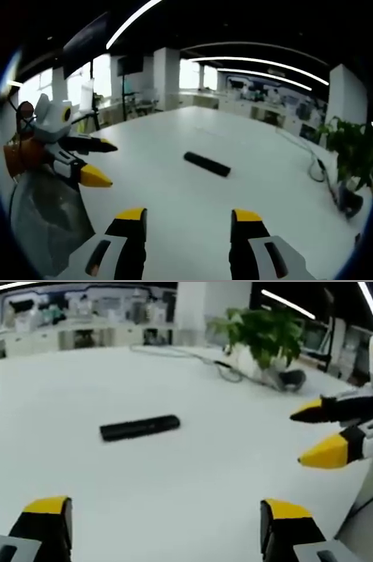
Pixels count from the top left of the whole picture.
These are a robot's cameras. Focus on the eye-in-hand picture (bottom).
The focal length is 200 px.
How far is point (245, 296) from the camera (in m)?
3.017
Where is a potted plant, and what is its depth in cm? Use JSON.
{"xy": [263, 336], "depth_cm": 61.7}
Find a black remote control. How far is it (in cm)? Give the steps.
Location: (139, 429)
Endpoints: (100, 434), (180, 422)
Size in the image = sqrt((180 - 100)^2 + (434 - 422)^2) = 81 px
Actual size: about 15.1 cm
Distance from the camera = focal length * actual size / size in the image = 200 * 15.1 / 81 = 37.3 cm
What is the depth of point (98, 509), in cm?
20.0
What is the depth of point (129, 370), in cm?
68.7
